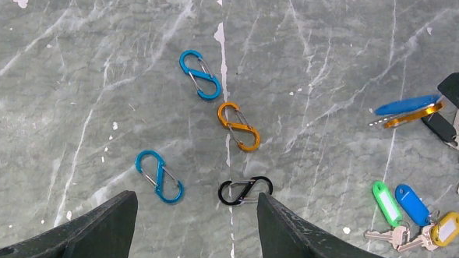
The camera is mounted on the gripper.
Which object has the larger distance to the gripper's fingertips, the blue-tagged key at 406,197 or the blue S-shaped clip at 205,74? the blue-tagged key
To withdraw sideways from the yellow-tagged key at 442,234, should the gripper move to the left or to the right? left
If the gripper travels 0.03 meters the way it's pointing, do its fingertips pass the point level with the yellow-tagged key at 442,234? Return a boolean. false
